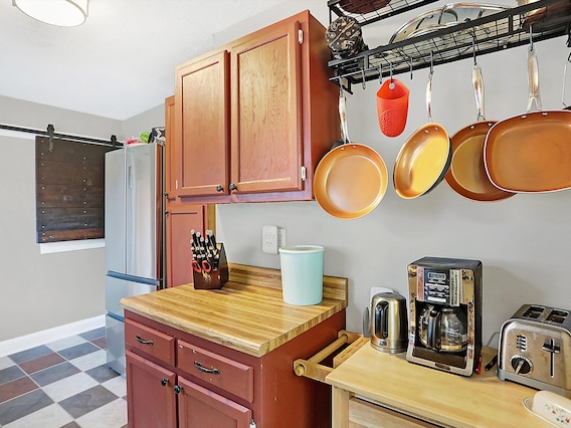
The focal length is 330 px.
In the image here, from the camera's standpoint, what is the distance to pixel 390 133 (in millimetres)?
1264

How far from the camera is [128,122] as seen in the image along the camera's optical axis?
12.4ft

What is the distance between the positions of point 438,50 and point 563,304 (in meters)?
0.97

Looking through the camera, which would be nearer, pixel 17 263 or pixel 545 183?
pixel 545 183

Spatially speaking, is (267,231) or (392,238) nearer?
(392,238)

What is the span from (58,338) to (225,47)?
3398 mm

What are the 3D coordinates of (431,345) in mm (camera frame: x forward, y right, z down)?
(1043, 455, 409)

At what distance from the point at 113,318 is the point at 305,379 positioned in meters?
2.10

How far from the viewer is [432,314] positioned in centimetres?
105

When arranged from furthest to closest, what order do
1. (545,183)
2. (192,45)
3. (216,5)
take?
(192,45)
(216,5)
(545,183)

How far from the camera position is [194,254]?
1.78 metres

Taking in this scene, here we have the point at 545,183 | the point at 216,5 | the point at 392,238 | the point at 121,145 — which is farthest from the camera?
the point at 121,145

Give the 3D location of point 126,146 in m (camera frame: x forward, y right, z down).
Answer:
(2.72, -1.33, -0.57)

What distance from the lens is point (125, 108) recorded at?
339 cm

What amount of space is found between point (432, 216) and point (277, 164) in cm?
66

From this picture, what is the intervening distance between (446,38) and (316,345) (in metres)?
1.23

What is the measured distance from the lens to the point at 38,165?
314cm

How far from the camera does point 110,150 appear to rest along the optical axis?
372 centimetres

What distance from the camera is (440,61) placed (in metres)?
1.28

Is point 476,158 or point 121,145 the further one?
point 121,145

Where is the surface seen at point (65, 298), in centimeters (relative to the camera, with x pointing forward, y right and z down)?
(340, -232, 89)

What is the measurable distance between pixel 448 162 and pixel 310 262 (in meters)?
0.68

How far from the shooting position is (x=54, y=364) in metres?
2.79
